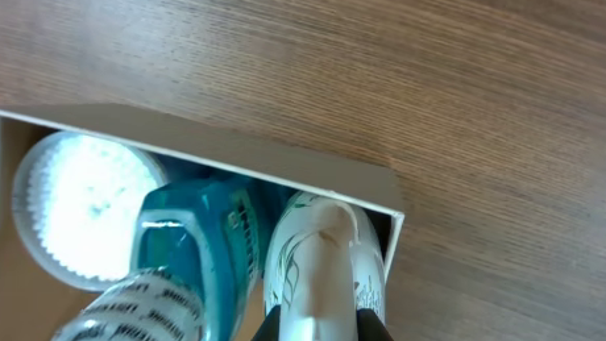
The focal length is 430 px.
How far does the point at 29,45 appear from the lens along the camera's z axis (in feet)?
0.953

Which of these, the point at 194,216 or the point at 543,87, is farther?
the point at 543,87

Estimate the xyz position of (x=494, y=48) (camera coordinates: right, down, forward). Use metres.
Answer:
(0.113, -0.072, 0.244)

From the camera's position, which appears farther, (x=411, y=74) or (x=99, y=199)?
(x=411, y=74)

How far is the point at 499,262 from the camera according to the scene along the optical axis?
0.870 ft

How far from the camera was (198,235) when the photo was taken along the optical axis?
0.149 metres

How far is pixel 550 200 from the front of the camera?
9.98 inches

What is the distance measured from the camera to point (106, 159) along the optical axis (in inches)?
8.15

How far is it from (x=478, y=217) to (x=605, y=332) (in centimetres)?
11.3

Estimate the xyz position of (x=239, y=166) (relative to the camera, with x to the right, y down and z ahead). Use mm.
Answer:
(-26, -2, 176)

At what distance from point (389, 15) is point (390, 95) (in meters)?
0.047

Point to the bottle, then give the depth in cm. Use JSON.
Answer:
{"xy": [195, 261], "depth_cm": 14.7}

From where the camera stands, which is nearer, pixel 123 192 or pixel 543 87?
pixel 123 192

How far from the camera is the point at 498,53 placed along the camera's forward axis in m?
0.244

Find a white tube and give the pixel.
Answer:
(326, 261)

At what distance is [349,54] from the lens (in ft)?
0.848

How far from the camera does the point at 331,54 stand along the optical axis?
10.24 inches

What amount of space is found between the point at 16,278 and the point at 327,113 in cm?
19.0

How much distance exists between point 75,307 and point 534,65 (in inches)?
12.97
